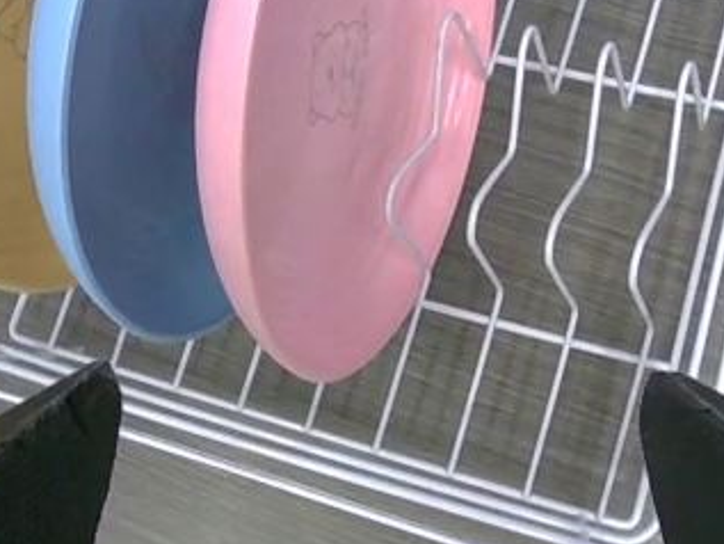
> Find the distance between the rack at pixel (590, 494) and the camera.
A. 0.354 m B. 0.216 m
A. 0.354 m
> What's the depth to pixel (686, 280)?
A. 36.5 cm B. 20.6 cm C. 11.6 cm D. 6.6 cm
A. 36.5 cm
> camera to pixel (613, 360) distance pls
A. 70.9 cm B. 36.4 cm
B. 36.4 cm
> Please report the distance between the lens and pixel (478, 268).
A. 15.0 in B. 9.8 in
A. 15.0 in
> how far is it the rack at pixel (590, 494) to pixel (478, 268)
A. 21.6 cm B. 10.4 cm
B. 10.4 cm
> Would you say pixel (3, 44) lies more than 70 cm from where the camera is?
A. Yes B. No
B. No
